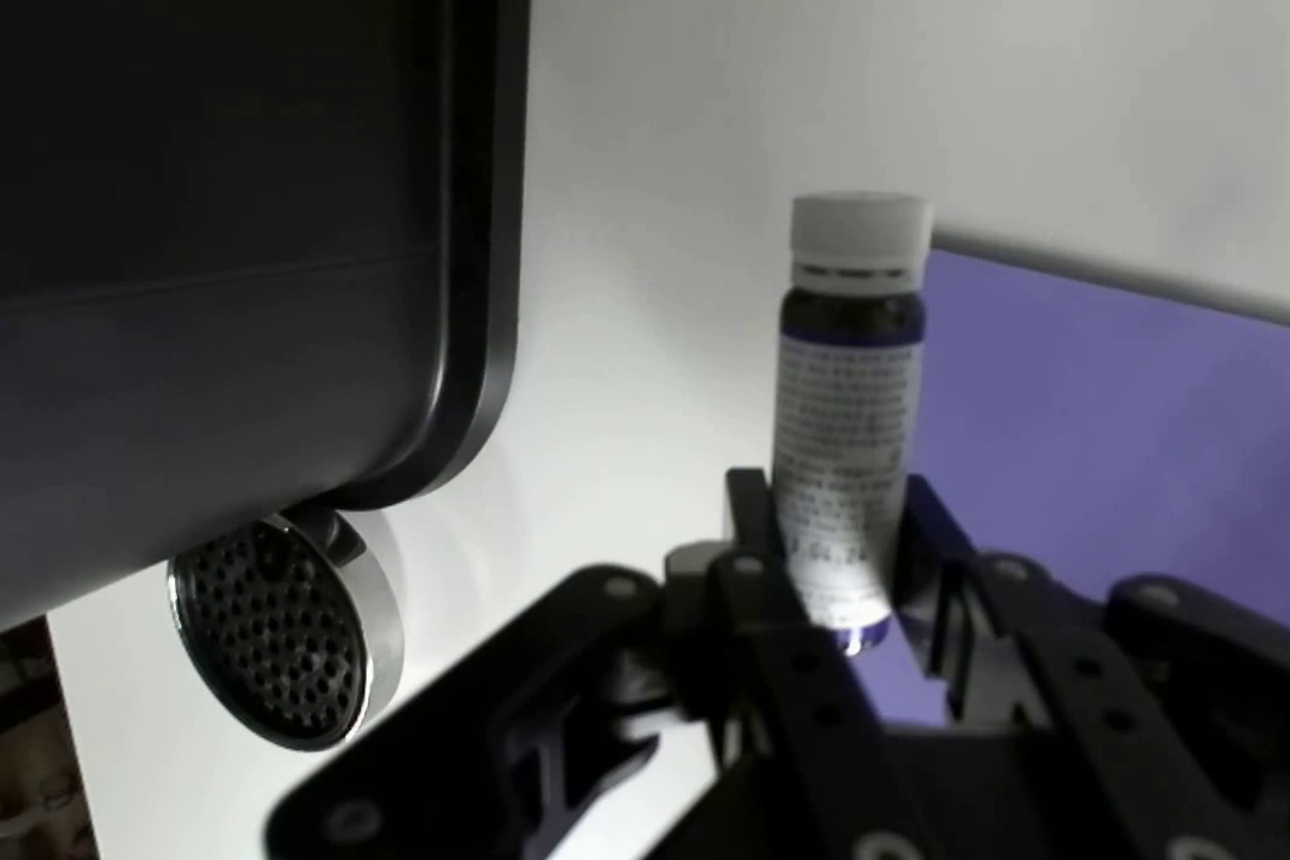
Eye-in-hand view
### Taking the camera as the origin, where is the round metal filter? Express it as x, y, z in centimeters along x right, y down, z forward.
(-12.4, 5.4, 28.3)

